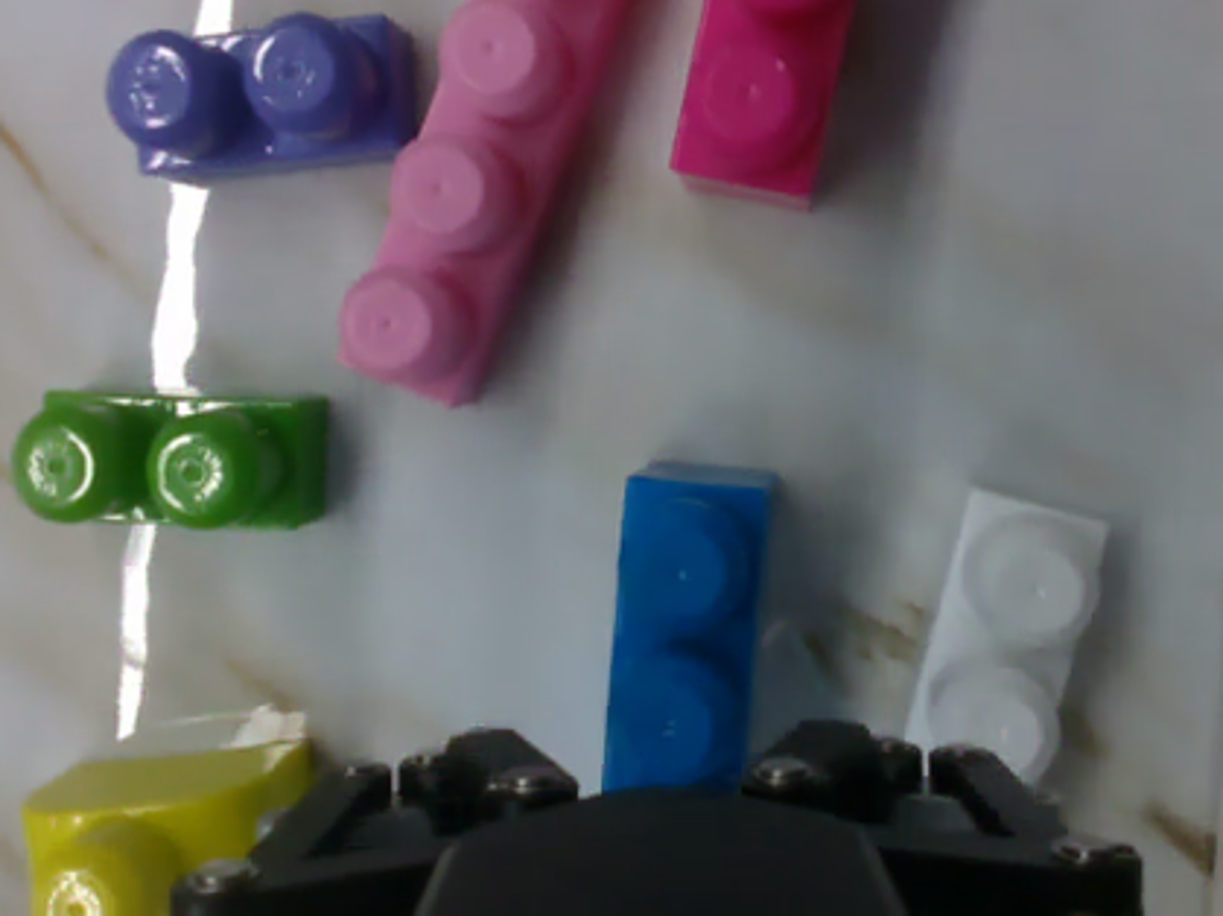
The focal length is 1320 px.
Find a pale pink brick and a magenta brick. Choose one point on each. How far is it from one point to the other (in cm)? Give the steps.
Pale pink brick: pixel (491, 135), depth: about 29.9 cm
Magenta brick: pixel (772, 18), depth: about 27.0 cm
Offset across the image: about 6.4 cm
Depth offset = 29.9 - 27.0 = 2.9 cm
Distance = sqrt(offset across the image^2 + depth offset^2) = sqrt(6.4^2 + 2.9^2) = 7.0 cm
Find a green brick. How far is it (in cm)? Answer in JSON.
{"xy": [170, 459], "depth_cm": 29.6}
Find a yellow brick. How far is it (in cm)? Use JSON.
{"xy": [156, 821], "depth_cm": 29.5}
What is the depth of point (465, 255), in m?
0.301
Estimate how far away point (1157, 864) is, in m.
0.316
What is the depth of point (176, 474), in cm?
29.7
